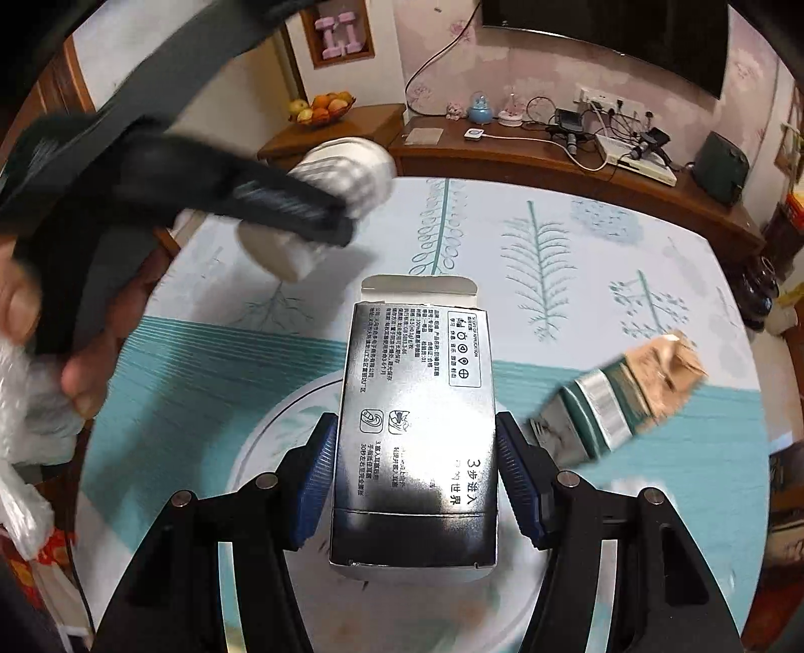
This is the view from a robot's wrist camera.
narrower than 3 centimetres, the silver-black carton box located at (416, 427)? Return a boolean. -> False
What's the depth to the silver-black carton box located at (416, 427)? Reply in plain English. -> Approximately 12.2 centimetres.
